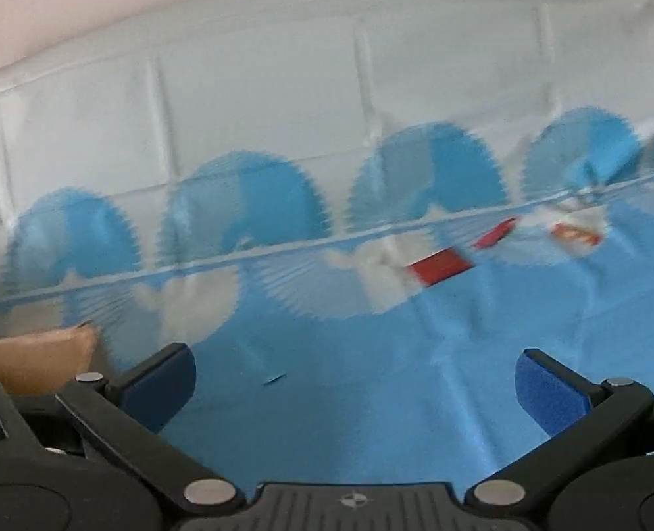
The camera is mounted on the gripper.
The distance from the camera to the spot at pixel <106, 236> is 73.3cm.
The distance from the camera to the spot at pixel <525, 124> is 75.4cm.
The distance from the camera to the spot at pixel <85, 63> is 67.5cm.
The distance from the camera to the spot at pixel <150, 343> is 66.2cm.
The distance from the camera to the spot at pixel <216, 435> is 50.6cm.
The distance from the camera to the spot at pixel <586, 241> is 65.9cm.
